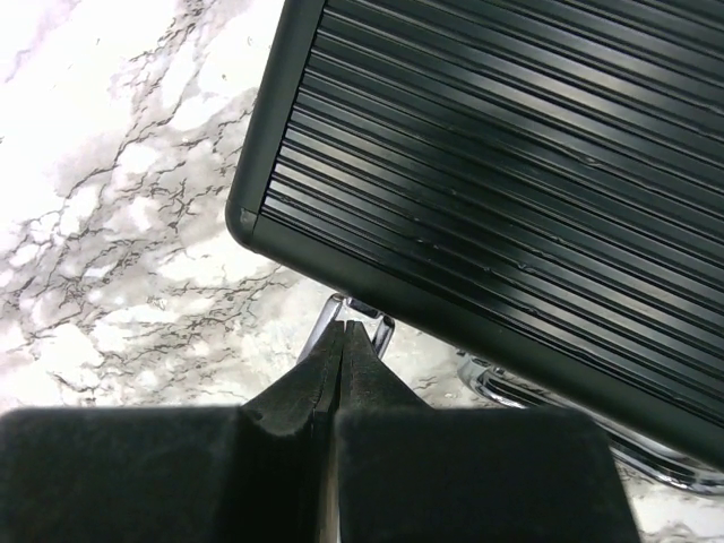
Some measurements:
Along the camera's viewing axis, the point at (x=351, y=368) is 4.0 inches out.
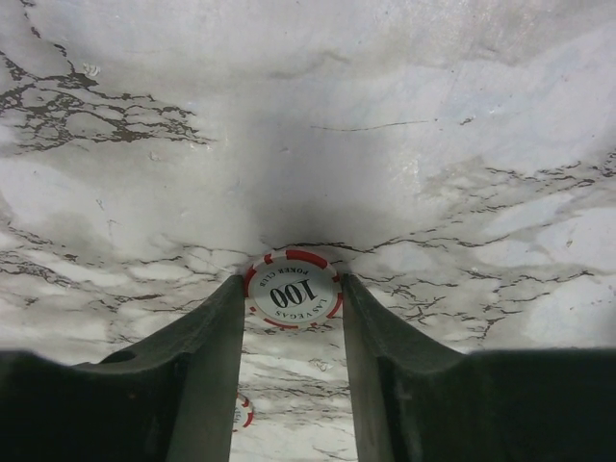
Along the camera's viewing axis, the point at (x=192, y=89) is 4.4 inches out.
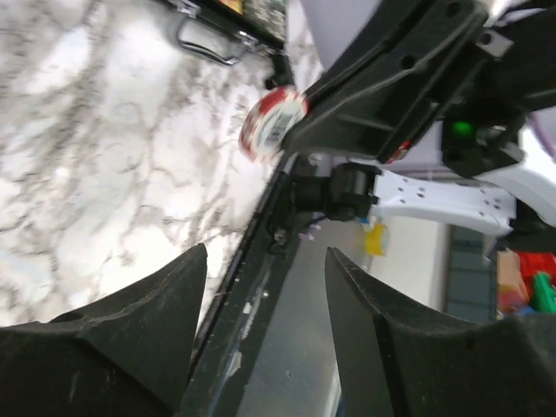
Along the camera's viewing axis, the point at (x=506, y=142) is 11.4 inches out.
